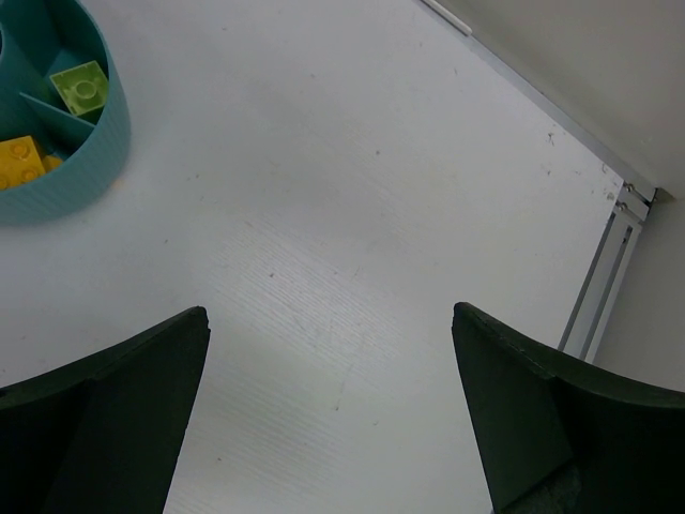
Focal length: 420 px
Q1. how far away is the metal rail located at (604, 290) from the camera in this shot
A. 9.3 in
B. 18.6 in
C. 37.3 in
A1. B

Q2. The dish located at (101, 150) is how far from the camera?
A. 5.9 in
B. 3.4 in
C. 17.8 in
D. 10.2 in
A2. D

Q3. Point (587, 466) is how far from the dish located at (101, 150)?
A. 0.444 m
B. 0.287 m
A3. B

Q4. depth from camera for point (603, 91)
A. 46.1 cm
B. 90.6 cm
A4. A

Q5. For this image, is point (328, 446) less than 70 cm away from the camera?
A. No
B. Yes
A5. B

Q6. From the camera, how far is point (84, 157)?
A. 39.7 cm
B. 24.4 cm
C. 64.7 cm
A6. B

